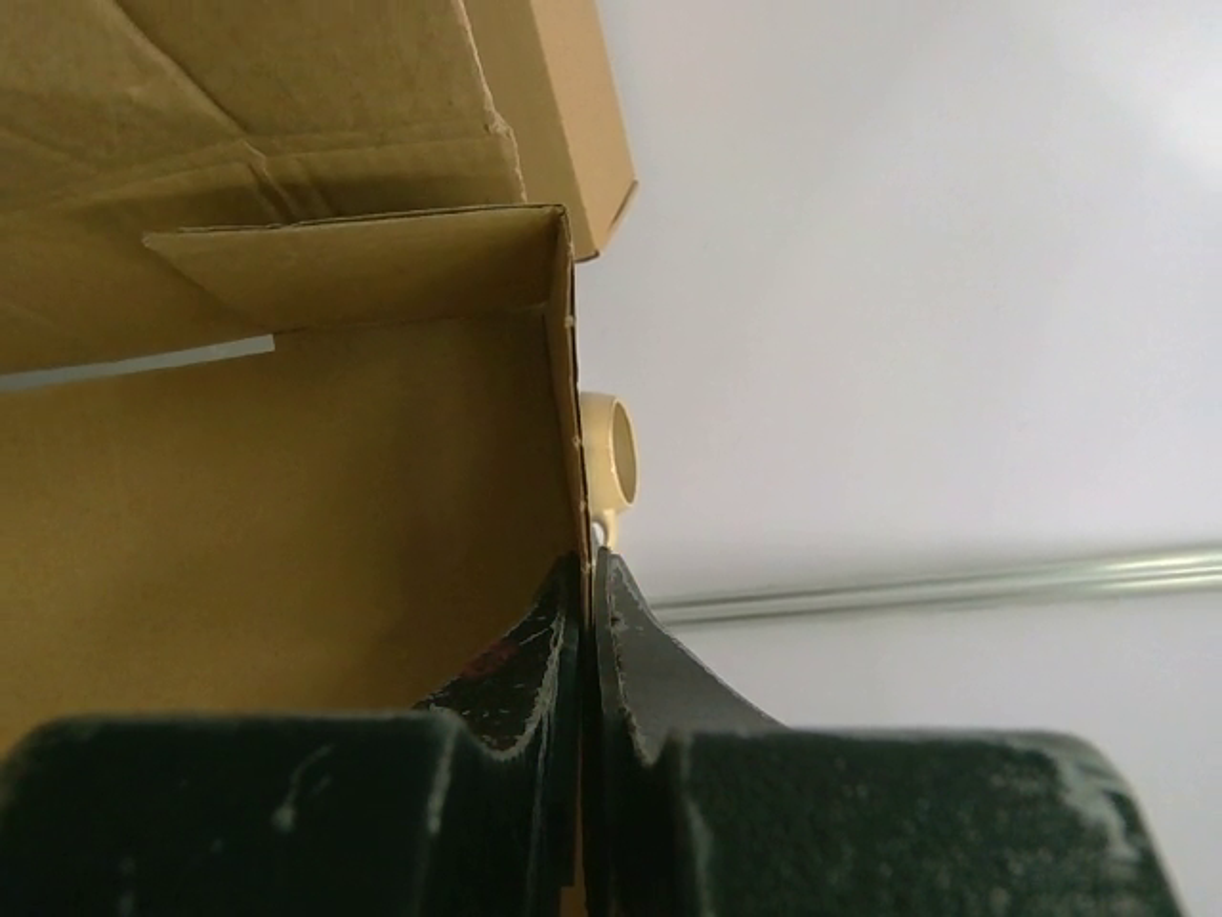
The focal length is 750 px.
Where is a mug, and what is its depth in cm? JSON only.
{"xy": [608, 444], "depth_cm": 53.9}
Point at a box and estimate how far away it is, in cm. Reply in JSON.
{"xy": [308, 524], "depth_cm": 16.8}
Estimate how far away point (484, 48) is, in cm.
37.1
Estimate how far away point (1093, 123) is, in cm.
54.0
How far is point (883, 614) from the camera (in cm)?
80.6
